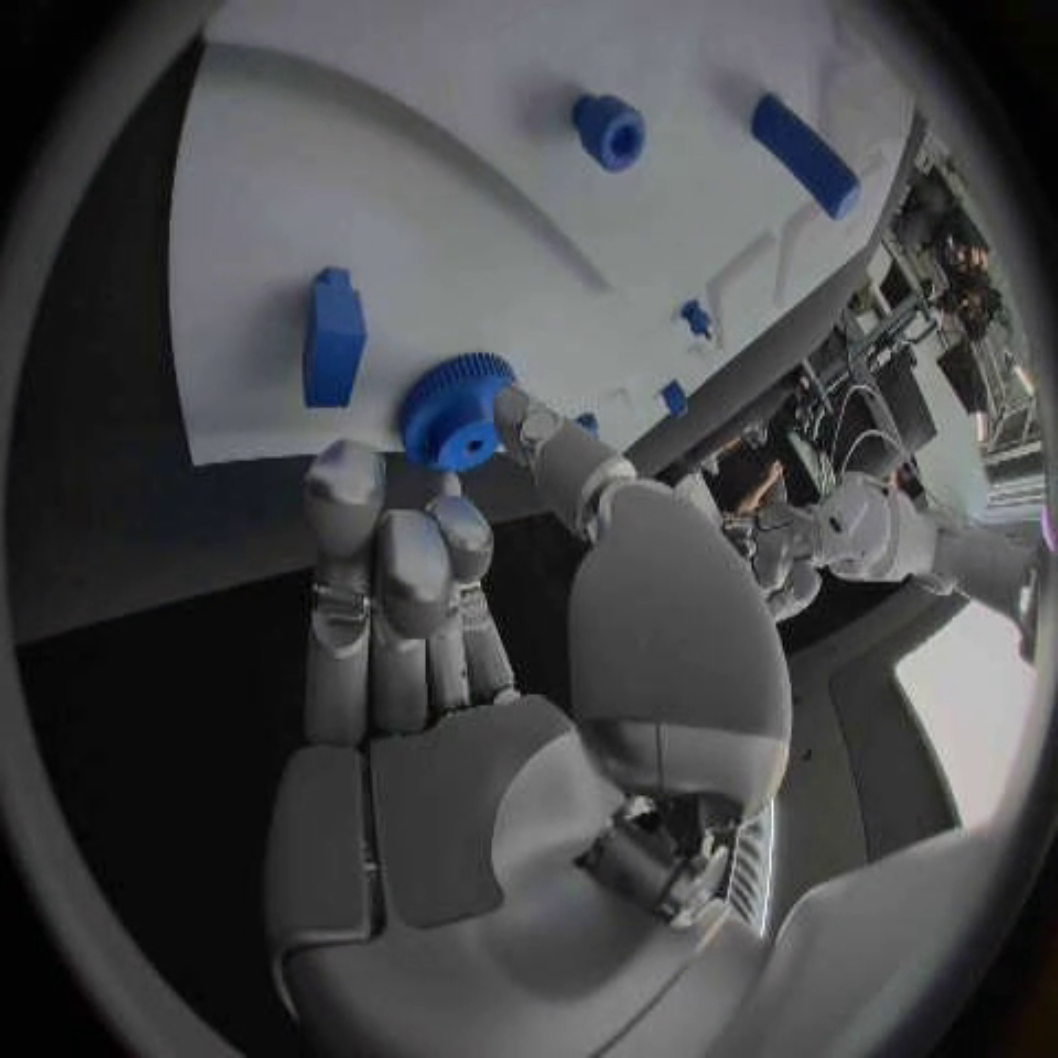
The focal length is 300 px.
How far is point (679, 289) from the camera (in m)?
0.13
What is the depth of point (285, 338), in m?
0.07
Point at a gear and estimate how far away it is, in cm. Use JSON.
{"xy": [457, 411], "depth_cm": 11.9}
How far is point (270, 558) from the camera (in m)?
0.17
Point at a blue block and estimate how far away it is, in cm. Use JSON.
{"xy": [333, 336], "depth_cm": 5.4}
